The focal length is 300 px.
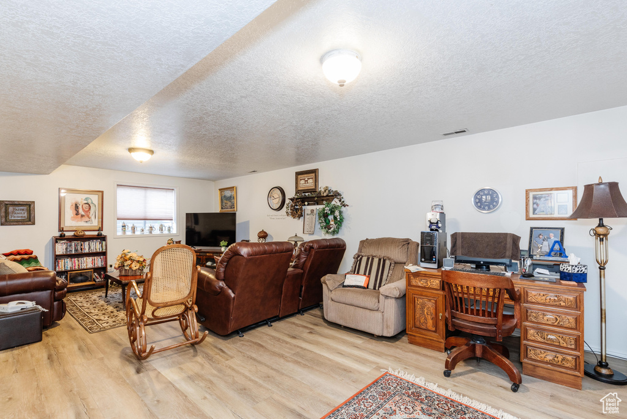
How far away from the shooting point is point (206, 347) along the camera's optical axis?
3.24m

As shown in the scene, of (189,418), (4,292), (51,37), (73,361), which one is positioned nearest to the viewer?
(51,37)

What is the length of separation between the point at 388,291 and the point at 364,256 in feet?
2.91

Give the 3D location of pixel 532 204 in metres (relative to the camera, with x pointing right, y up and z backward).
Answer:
(2.54, 0.06, -3.49)

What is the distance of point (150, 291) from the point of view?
9.43 feet

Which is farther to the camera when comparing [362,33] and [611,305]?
[611,305]

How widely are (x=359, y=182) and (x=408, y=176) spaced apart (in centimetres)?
88

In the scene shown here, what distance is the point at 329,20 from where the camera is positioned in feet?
5.63

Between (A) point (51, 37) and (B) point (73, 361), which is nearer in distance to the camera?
(A) point (51, 37)

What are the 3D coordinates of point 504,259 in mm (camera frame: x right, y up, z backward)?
(2016, -529, -3172)

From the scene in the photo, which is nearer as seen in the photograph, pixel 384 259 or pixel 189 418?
pixel 189 418

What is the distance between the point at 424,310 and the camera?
331 cm

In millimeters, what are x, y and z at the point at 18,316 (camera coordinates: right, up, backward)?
(-3194, -1154, -3262)

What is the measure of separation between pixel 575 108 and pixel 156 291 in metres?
4.56

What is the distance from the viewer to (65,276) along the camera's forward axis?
585 cm

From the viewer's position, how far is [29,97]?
2262 mm

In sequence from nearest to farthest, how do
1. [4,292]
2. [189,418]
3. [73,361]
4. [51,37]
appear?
[51,37] < [189,418] < [73,361] < [4,292]

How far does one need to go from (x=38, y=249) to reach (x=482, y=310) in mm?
7408

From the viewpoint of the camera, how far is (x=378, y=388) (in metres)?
2.46

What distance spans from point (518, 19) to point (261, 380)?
3.14 m

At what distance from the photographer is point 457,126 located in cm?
363

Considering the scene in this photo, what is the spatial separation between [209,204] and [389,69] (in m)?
7.09

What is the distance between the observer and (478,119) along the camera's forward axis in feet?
11.1
